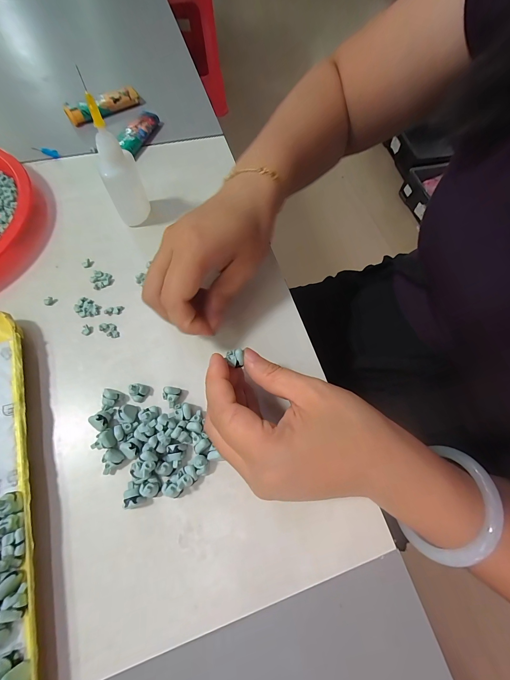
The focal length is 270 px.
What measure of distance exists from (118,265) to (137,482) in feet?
0.555

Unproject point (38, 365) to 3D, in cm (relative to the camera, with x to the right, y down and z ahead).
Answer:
(-15.1, 1.8, 19.1)

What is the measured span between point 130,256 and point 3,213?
113 millimetres

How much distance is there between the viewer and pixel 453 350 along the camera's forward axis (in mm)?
256

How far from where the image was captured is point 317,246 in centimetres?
138.1

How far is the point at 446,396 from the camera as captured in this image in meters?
0.254

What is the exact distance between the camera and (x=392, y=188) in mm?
1321

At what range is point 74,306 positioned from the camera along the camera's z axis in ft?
0.694

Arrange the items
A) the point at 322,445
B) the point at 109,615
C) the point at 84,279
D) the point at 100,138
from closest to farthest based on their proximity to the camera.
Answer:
1. the point at 322,445
2. the point at 109,615
3. the point at 100,138
4. the point at 84,279

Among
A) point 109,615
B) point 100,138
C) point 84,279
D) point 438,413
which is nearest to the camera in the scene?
point 109,615

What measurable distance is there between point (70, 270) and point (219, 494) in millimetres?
210

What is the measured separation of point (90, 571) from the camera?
15.3cm

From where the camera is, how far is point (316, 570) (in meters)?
0.160

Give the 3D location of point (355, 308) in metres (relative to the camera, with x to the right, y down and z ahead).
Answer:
(0.131, -0.041, 0.356)

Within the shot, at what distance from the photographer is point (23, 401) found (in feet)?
0.564

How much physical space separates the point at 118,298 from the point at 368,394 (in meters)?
0.258

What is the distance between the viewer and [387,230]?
1439 millimetres

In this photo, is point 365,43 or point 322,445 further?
point 365,43

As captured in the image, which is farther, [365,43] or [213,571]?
[365,43]

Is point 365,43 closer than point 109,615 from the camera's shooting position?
No

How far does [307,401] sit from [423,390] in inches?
7.27

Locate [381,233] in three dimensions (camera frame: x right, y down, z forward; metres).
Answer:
(0.666, -0.561, 1.439)
